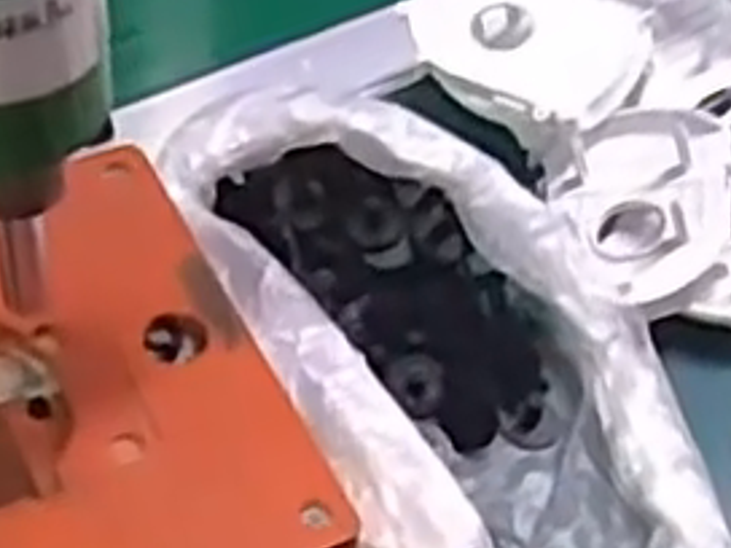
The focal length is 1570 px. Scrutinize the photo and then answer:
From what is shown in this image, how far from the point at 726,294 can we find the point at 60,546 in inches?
9.78

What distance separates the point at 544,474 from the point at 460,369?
1.72 inches

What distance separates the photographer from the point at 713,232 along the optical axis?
0.519 m

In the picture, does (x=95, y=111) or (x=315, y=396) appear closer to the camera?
(x=95, y=111)

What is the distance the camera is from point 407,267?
0.527 meters

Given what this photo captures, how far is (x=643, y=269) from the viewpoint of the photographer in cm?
51.3

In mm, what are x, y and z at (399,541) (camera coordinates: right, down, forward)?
(9, 70, 407)

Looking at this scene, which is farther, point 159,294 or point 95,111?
point 159,294

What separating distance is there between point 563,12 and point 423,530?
235 millimetres

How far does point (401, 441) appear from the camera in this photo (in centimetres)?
42.3

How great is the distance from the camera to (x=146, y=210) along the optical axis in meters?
0.450

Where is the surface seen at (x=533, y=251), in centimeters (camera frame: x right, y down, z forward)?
(5.4, -0.7, 50.7)

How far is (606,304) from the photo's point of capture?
0.502 metres

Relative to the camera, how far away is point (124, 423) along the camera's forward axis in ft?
1.324

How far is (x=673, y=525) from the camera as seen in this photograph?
462 millimetres

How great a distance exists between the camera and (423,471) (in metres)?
0.417

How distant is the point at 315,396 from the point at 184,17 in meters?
0.900

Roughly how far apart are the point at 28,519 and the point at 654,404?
202 millimetres

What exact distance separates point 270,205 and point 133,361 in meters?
0.106

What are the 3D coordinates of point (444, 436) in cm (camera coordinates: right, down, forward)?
(2.5, 5.1, 48.7)
